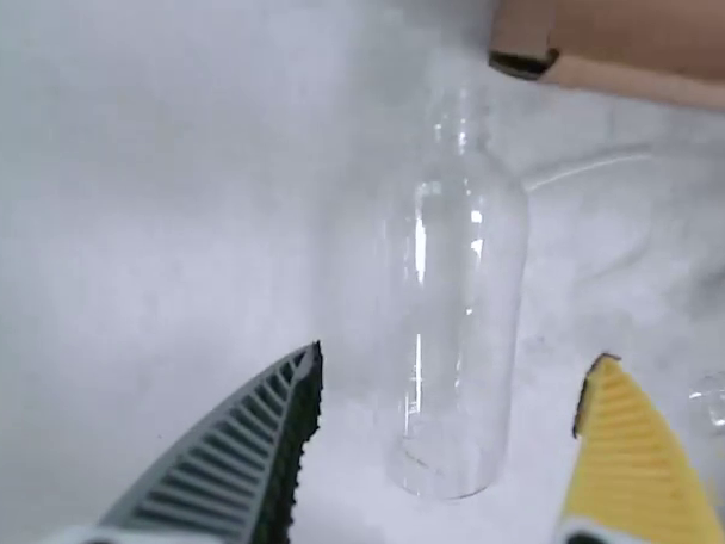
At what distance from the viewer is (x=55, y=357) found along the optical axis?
18.3cm

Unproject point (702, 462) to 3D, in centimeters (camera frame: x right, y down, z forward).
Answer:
(12.8, 7.1, 20.0)

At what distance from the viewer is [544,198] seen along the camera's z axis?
6.38 inches

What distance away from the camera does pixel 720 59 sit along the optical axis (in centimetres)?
14.4

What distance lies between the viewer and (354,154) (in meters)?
0.157

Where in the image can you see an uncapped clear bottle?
(460, 290)

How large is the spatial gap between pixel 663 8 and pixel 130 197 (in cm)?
15.6

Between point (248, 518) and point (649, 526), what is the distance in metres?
0.059

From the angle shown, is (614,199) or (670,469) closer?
(670,469)

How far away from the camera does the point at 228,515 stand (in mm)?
81

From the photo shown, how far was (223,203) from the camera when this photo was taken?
16.3cm

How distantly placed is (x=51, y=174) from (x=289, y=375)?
0.100 metres

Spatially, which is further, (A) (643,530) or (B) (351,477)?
(B) (351,477)

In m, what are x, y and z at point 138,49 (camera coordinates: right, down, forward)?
(-0.060, -0.060, 0.146)

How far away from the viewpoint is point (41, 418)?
7.59 inches

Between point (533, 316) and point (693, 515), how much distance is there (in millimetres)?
100

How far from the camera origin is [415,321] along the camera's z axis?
178 mm
